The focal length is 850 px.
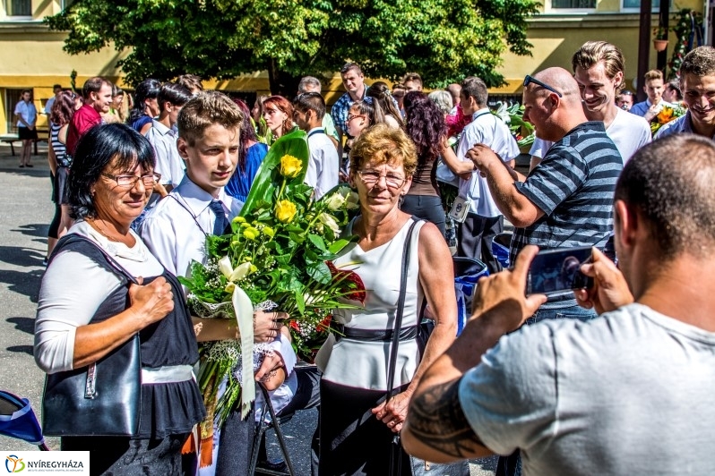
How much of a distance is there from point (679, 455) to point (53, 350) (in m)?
1.90

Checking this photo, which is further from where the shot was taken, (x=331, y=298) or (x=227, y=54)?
(x=227, y=54)

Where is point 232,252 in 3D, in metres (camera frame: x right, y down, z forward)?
(-0.48, 0.06, 3.28)

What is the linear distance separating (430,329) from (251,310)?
895 mm

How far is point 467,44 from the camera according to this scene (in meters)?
20.9

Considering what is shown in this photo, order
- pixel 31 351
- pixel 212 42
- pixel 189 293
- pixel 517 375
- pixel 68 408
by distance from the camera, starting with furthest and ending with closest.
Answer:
pixel 212 42 > pixel 31 351 > pixel 189 293 > pixel 68 408 > pixel 517 375

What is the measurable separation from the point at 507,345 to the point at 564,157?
2240 millimetres

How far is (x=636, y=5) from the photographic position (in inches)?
955

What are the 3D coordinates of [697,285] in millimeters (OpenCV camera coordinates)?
(661, 93, 1648)

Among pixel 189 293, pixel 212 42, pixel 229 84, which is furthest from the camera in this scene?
pixel 229 84

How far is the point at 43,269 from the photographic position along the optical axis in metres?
9.90

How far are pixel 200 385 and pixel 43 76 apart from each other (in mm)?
27992

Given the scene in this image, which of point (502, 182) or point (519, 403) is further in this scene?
point (502, 182)

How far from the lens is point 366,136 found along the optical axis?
12.0 ft

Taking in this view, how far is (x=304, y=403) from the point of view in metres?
4.46

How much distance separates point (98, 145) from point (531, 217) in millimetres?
1852

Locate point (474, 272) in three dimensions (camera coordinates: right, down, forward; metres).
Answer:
(0.66, 0.19, 4.79)

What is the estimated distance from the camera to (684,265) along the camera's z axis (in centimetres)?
166

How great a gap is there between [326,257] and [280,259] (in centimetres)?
19

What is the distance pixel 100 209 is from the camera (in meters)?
3.01

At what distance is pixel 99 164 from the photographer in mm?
3018

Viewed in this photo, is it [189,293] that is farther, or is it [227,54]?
[227,54]

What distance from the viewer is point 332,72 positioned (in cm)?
2316
